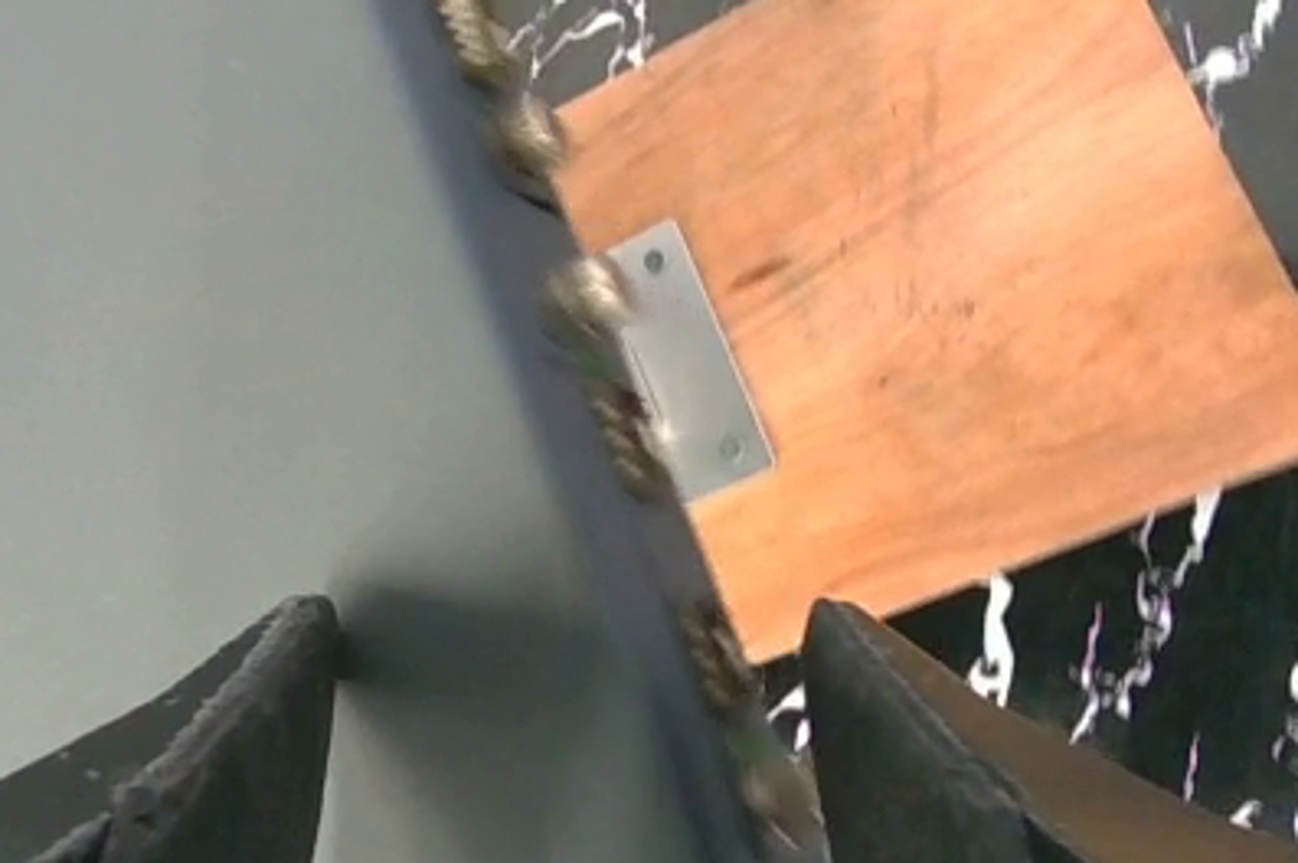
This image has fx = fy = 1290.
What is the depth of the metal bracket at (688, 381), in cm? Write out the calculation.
Physical size ~ 9.9 cm
Endpoints: (630, 239), (732, 486)
Size in the image = sqrt((732 - 630)**2 + (486 - 239)**2) = 267 px
Distance from the camera = focal length * physical size / size in the image = 1290 * 9.9 / 267 = 47.8 cm
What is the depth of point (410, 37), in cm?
15.9
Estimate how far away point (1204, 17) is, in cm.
41.5
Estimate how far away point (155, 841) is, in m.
0.087
